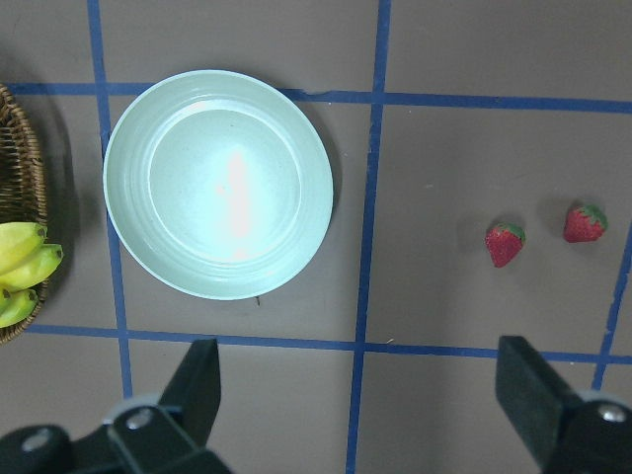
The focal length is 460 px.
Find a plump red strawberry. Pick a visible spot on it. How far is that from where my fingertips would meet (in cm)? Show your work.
Where the fingertips would meet: pixel (357, 347), depth: about 15.9 cm
Plump red strawberry: pixel (506, 237), depth: about 39.5 cm
Ahead = object depth - fingertip depth = 39.5 - 15.9 = 23.6 cm
Right of the fingertips: about 14.4 cm
Down from the fingertips: about -3.7 cm
Distance = sqrt(ahead^2 + right^2 + down^2) = sqrt(23.6^2 + 14.4^2 + (-3.7)^2) = 27.9 cm
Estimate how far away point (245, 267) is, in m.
0.428
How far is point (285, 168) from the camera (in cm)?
40.6
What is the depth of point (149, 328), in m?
0.463
